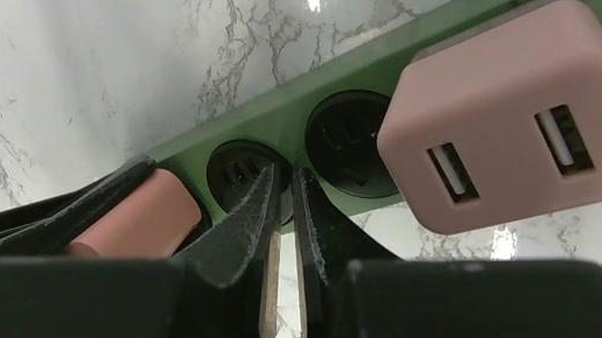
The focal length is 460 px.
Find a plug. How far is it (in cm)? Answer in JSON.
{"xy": [517, 120], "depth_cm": 8.5}
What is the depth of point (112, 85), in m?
0.206
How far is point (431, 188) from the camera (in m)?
0.097
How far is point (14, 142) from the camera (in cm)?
25.3
